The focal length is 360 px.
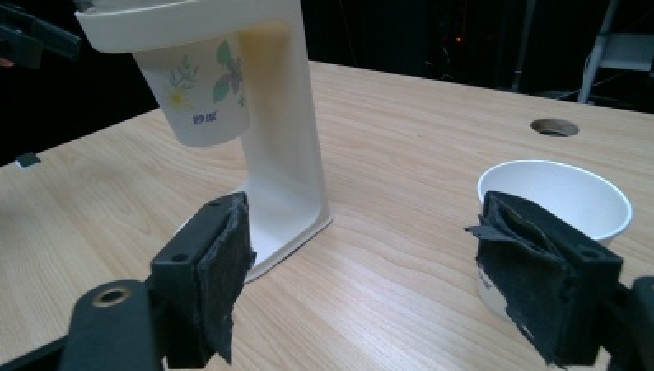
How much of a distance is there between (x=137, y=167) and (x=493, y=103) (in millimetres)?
470

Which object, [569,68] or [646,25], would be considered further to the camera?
[569,68]

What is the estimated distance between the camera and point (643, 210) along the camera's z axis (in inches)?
11.13

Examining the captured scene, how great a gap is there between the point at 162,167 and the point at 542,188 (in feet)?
1.305

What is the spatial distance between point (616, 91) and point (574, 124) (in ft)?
5.719

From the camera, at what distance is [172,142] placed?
0.491 metres

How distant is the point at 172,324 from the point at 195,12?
0.162m

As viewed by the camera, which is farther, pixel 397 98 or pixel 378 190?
pixel 397 98

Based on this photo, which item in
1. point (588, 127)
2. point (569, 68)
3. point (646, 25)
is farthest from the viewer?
point (569, 68)

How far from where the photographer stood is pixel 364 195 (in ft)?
1.119

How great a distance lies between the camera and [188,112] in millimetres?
223

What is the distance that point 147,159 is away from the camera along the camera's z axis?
0.456m

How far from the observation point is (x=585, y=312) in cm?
6.6

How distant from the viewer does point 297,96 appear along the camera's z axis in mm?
249

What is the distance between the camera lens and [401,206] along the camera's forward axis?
32.1 cm

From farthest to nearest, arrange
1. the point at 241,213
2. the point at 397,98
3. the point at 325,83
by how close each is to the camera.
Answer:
1. the point at 325,83
2. the point at 397,98
3. the point at 241,213

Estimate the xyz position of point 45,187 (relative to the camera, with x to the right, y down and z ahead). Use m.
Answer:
(-0.334, 0.002, 0.426)

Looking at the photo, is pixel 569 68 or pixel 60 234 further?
pixel 569 68

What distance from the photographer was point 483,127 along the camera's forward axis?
1.399 ft

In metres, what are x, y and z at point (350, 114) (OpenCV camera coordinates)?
(0.033, -0.099, 0.503)

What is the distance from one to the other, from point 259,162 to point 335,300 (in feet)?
0.490

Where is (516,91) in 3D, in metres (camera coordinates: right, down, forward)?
(1.096, -0.543, 2.042)

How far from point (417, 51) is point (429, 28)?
0.464 ft
